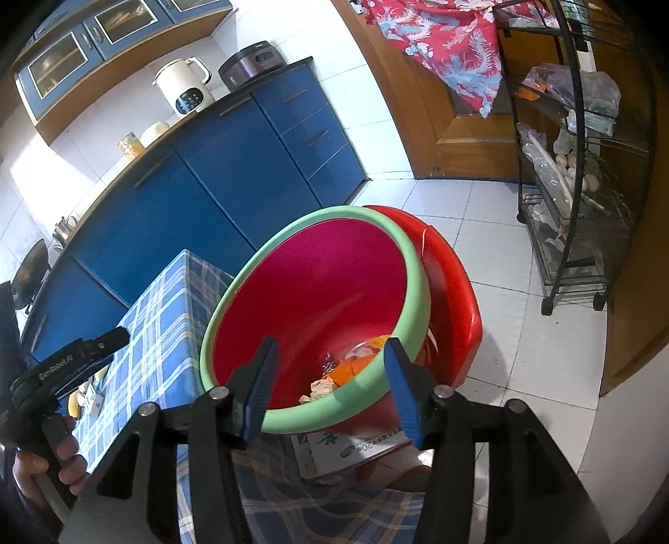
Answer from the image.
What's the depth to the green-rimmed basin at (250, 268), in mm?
331 mm
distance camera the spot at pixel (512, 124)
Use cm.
67.2 cm
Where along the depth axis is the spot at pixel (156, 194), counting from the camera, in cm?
63.3 cm
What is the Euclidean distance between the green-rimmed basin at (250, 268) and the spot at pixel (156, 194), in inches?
23.1 in
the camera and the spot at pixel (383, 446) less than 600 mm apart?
yes
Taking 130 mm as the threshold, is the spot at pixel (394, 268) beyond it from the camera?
yes
